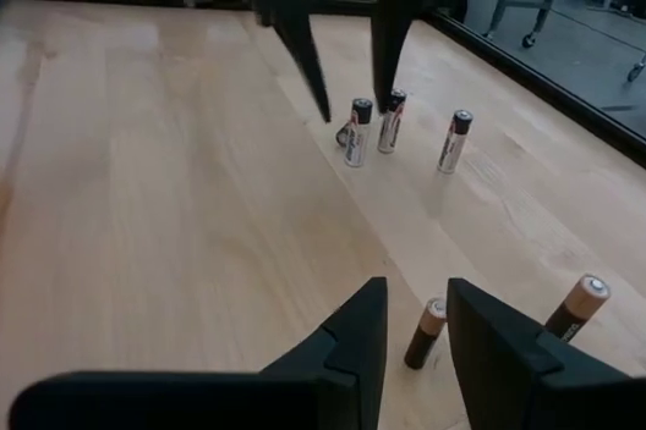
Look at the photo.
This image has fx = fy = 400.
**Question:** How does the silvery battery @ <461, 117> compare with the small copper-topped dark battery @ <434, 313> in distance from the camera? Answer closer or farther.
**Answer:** Farther

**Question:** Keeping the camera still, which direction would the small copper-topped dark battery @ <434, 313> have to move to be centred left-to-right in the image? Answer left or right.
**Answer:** Left

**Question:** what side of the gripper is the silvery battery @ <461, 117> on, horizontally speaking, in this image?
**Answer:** Right

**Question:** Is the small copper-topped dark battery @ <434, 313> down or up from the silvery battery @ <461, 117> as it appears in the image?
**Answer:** Down

